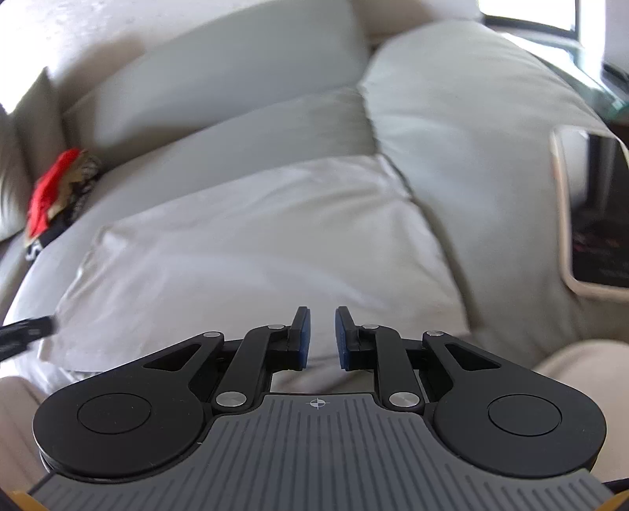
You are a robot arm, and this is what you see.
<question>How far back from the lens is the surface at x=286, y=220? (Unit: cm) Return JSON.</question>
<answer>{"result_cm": 27.0}</answer>
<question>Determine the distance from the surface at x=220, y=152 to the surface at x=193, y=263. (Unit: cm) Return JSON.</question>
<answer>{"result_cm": 24.2}</answer>
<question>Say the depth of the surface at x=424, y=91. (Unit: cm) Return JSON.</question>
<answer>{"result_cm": 31.7}</answer>
